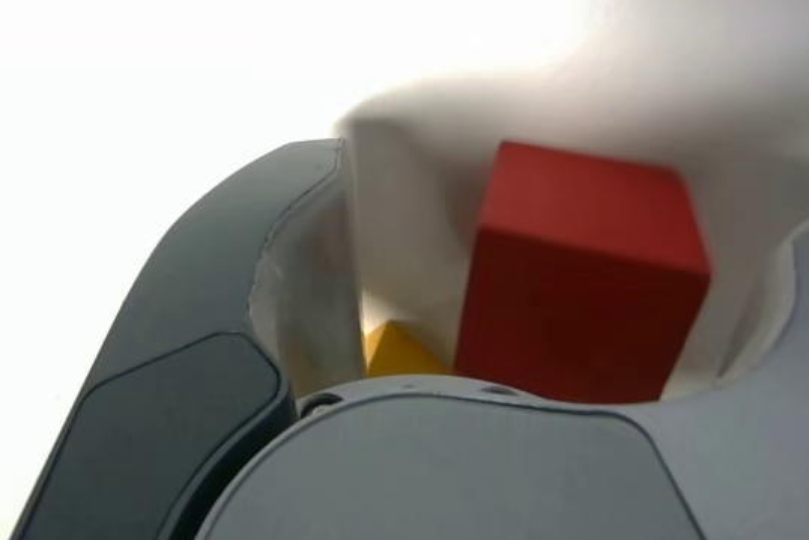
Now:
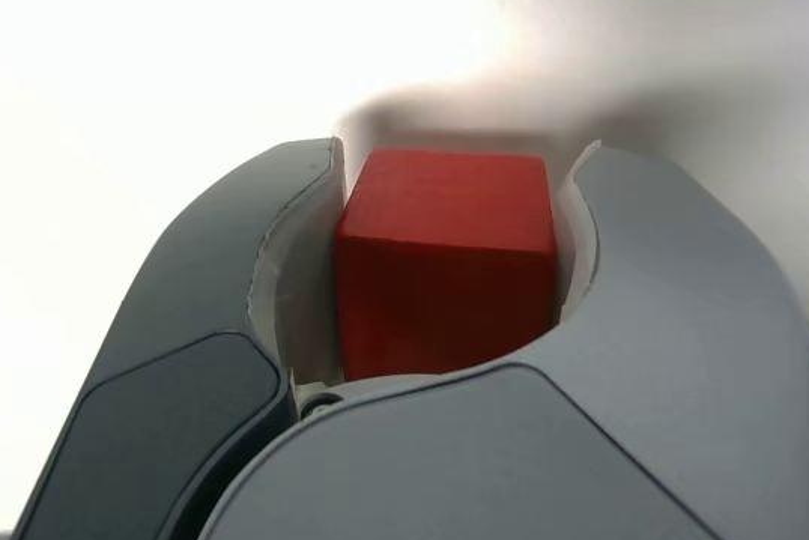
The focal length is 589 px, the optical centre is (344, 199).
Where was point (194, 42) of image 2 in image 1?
[229, 81]
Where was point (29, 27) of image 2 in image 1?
[71, 79]
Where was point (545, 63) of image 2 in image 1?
[620, 75]
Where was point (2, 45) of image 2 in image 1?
[49, 98]
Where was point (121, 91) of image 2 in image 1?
[163, 135]
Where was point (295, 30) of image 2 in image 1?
[331, 61]
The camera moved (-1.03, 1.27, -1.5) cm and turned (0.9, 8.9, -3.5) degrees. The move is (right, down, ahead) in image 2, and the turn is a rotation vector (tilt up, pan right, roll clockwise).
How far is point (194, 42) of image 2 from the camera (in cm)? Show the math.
Match in image 1: (229, 81)
Lens distortion: small
Corrected for the turn = (229, 81) rotated by (-0.9, -8.9, 3.5) degrees = (138, 76)
Shift in x = 138 - 194 = -56 px
Pixels from centre = 138 - 344 = -206 px
Depth = (focal length * move right - pixels from centre * move ahead) / shift = (589 * (-1.03) - (-206) * (-1.5)) / (-56) = (-606.67 - 309) / (-56) = -915.67 / (-56) = 16.4 cm
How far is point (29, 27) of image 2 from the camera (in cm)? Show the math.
Match in image 1: (71, 79)
Lens distortion: small
Corrected for the turn = (71, 79) rotated by (-0.9, -8.9, 3.5) degrees = (-40, 57)
Shift in x = -40 - 29 = -69 px
Pixels from centre = -40 - 344 = -384 px
Depth = (focal length * move right - pixels from centre * move ahead) / shift = (589 * (-1.03) - (-384) * (-1.5)) / (-69) = (-606.67 - 576) / (-69) = -1182.67 / (-69) = 17.1 cm
